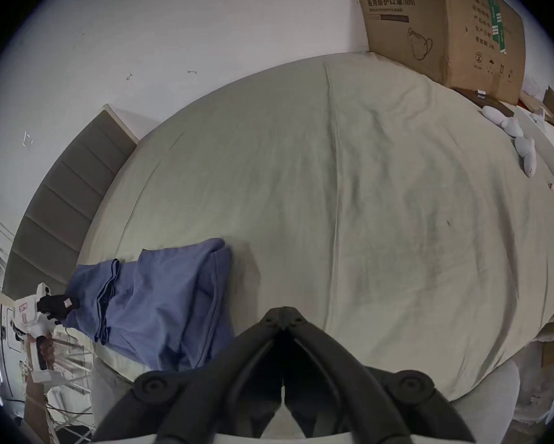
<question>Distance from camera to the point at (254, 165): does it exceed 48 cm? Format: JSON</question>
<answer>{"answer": false}</answer>
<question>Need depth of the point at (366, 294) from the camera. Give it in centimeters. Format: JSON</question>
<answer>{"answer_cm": 15}</answer>
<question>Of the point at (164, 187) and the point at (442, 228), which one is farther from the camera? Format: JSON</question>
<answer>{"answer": "point at (164, 187)"}</answer>
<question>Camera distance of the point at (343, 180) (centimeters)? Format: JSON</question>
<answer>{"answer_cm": 22}</answer>
